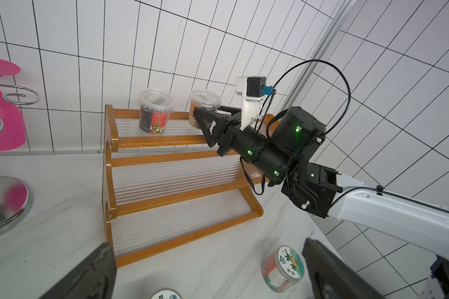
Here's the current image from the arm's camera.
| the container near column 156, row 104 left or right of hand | left |
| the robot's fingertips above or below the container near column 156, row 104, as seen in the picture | below |
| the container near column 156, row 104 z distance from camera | 0.35 meters |
